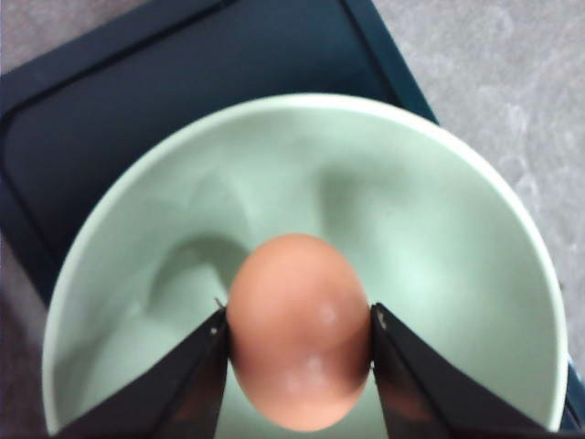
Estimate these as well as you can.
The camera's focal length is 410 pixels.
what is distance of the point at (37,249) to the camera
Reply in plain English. Around 151 millimetres.
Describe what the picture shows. A brown egg is held between two dark gripper fingers above a pale green bowl, with a dark flat object beneath the bowl on a grey mottled surface.
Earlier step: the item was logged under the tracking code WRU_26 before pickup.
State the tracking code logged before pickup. WRU_26
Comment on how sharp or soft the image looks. The image is slightly soft, with little fine detail.
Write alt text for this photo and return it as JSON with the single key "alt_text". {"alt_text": "Two dark gripper fingers holding a brown egg over a pale green bowl"}
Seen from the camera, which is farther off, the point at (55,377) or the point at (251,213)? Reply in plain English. It would be the point at (251,213).
